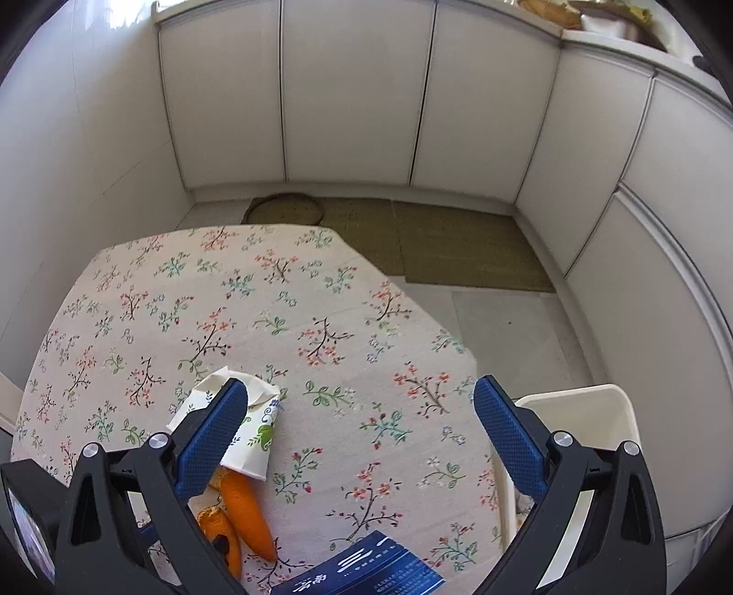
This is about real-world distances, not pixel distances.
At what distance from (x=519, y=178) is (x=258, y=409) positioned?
39.70 inches

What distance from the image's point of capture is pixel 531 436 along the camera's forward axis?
66mm

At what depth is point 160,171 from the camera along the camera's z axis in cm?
66.4

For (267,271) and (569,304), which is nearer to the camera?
(267,271)

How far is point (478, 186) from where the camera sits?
849 mm

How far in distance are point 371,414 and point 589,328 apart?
0.641 metres

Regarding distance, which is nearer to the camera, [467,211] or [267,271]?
[267,271]

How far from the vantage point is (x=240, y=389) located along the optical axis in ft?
0.328

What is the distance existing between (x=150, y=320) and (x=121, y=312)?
59mm

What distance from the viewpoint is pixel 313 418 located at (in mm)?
225

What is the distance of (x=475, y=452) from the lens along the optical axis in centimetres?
20.9

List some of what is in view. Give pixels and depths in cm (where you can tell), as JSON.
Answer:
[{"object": "peels", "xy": [244, 508], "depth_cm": 14.9}, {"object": "blue box", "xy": [366, 572]}, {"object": "cup", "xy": [247, 435], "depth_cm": 17.9}, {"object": "white rectangular bin", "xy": [582, 417], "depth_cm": 27.4}]

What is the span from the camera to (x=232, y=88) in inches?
22.69

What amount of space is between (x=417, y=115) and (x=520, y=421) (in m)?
0.837

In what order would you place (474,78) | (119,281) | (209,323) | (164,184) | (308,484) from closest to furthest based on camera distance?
(308,484) → (209,323) → (119,281) → (474,78) → (164,184)

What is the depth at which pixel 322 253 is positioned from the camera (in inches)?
13.98

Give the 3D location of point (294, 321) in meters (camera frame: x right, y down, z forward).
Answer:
(-0.068, 0.019, 0.288)

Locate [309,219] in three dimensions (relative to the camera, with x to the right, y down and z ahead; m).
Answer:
(-0.158, -0.260, 0.845)
